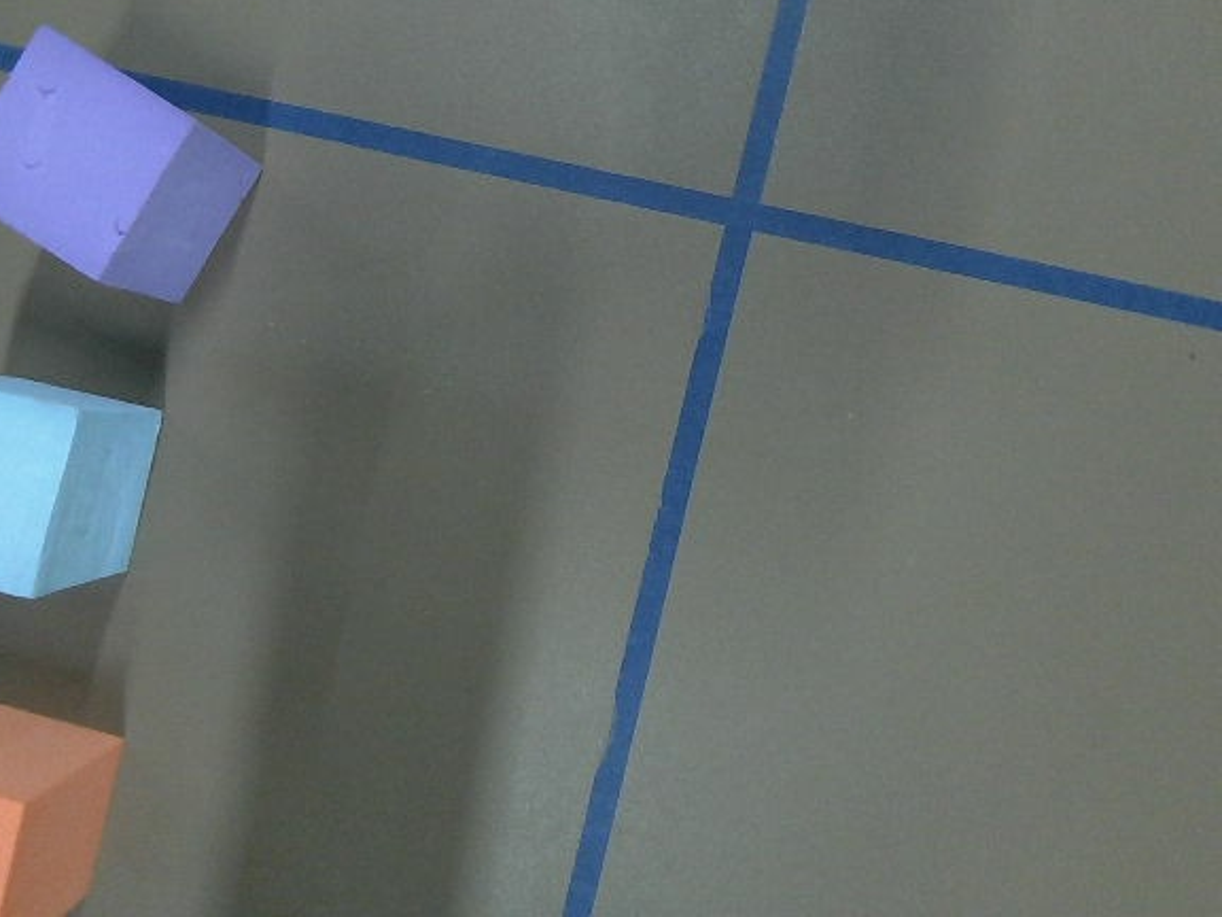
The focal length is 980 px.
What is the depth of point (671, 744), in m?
0.353
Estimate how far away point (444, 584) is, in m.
0.359
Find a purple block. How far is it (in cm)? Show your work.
Pixel: (102, 172)
Endpoints: (53, 254), (154, 94)
Apparent size = sqrt((154 - 53)**2 + (254 - 94)**2) = 189 px
Actual size ~ 6.0 cm
Depth = focal length * actual size / apparent size = 980 * 6.0 / 189 = 31.1 cm
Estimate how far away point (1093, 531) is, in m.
0.345
